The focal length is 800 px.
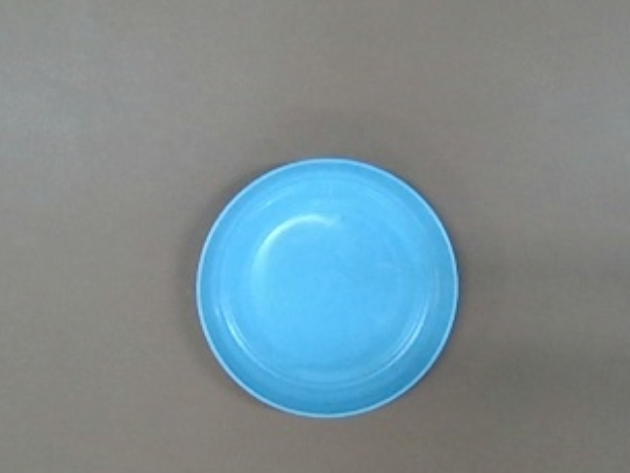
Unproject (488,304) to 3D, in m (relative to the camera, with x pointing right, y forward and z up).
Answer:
(0.139, 0.646, -0.055)

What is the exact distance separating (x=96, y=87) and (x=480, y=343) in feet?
1.20

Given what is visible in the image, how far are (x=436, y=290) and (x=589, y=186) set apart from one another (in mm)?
150

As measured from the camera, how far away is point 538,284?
646 millimetres

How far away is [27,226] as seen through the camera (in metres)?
0.62

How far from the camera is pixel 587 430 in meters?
0.66

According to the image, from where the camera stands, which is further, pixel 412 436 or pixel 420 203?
pixel 412 436

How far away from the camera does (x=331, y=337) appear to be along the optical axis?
63.6 cm

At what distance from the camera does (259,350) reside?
2.075 ft

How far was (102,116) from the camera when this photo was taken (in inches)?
24.31

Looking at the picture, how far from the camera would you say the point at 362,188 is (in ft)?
2.04

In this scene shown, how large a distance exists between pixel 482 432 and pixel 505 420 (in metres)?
0.02

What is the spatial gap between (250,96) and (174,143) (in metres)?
0.07

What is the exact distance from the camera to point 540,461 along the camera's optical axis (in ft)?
2.16

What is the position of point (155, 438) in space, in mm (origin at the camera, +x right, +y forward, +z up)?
(-128, 640, -163)

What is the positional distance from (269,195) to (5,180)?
205 millimetres

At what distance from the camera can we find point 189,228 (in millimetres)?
628

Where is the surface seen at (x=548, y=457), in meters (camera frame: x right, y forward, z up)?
(0.192, 0.659, -0.182)

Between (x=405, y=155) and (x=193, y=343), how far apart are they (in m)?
0.23
